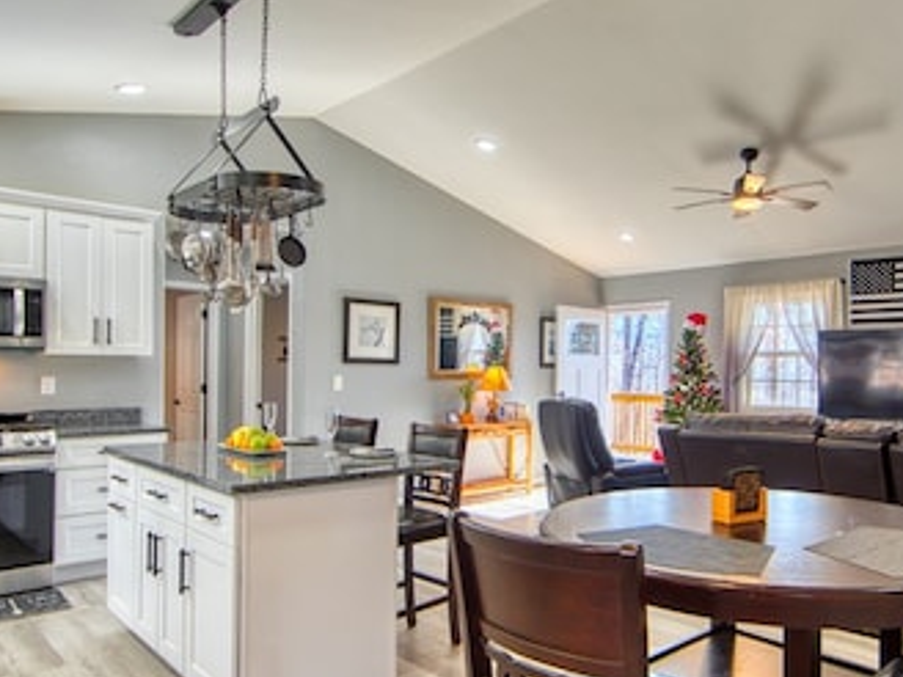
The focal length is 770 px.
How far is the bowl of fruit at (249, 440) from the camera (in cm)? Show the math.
Opposite edges: (224, 440), (284, 446)
True size ≈ 25.3 cm
Apparent size = √((284 − 224)² + (446 − 440)²) = 60 px
Distance from the camera = focal length × true size / apparent size = 770 × 25.3 / 60 = 324.7 cm
